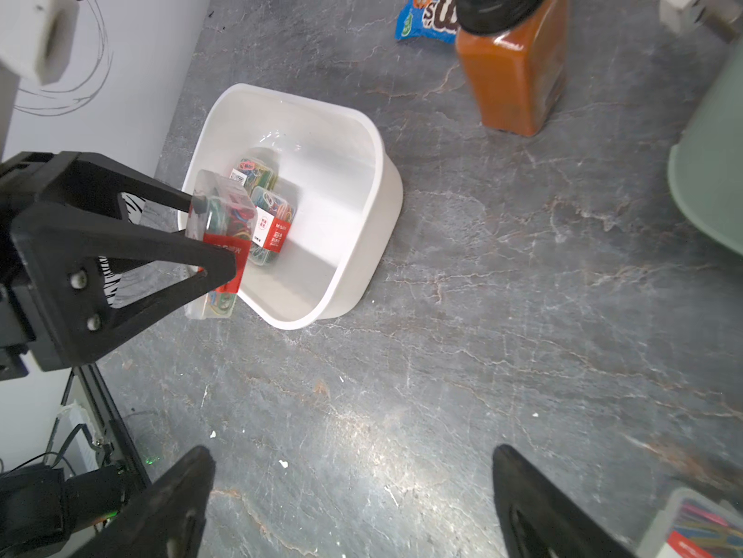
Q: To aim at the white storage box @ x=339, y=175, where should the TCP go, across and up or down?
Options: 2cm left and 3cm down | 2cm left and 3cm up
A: 2cm left and 3cm up
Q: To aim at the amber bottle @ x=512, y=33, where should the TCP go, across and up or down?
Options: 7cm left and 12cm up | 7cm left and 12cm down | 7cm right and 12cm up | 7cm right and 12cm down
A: 7cm right and 12cm up
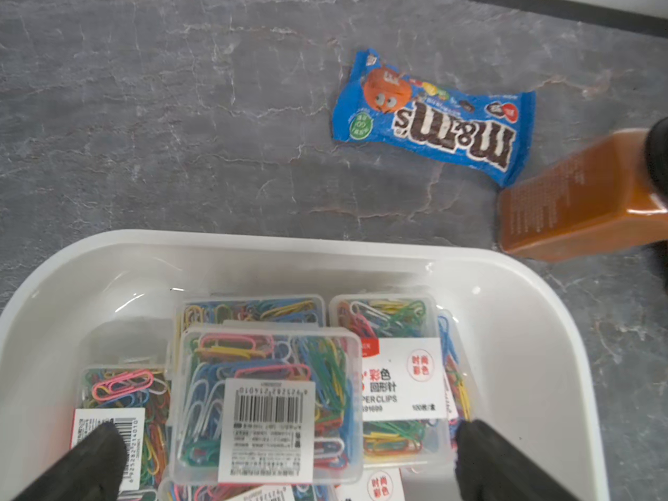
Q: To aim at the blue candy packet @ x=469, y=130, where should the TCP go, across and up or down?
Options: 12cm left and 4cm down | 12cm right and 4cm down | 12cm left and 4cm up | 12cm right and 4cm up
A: 12cm right and 4cm up
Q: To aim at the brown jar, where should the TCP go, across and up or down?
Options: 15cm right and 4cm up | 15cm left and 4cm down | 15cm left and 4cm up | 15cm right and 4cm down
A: 15cm right and 4cm up
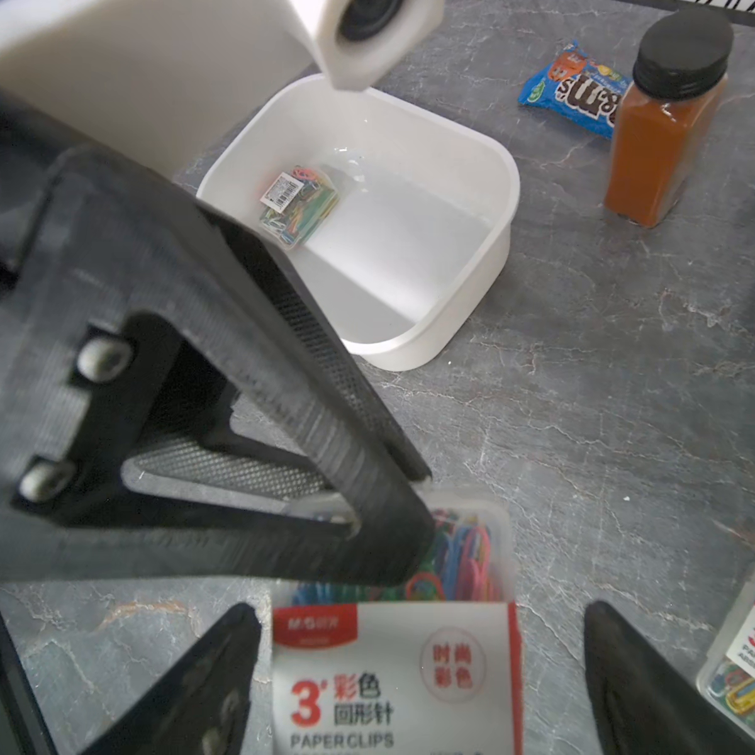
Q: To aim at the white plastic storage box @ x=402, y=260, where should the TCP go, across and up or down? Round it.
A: 2cm left and 1cm up
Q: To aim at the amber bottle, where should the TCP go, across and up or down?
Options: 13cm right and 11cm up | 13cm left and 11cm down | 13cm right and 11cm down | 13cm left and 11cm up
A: 13cm right and 11cm up
